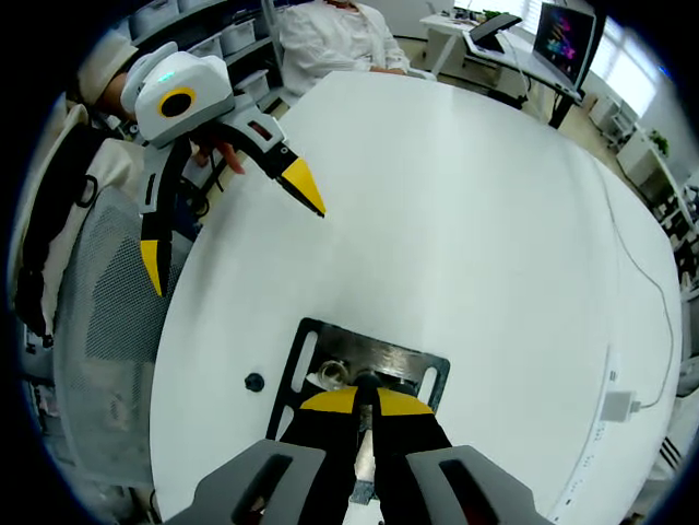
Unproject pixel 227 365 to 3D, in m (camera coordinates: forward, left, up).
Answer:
(0.192, 0.134, -0.087)

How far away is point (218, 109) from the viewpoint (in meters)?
0.114

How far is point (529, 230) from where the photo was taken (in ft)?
0.723

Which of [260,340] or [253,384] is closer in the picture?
[253,384]

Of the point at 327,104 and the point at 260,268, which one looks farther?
the point at 327,104

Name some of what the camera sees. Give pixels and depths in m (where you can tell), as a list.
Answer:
- mesh chair (98, 317)
- small dark rubber stopper (366, 382): 0.120 m

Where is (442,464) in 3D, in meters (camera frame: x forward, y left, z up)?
(0.047, -0.023, -0.053)

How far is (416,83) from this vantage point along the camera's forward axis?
1.086 ft

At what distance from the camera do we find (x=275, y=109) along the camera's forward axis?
1455 millimetres

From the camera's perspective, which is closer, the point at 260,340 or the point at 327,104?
the point at 260,340

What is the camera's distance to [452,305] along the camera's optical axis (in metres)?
0.200

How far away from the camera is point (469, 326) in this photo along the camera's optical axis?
194 millimetres

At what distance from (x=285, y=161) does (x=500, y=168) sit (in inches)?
10.77

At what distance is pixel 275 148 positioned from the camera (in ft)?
0.477

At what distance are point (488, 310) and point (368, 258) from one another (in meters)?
0.127

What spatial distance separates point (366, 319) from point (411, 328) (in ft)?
0.132

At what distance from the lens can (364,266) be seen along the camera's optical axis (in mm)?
216

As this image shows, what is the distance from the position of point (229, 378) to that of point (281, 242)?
0.151m
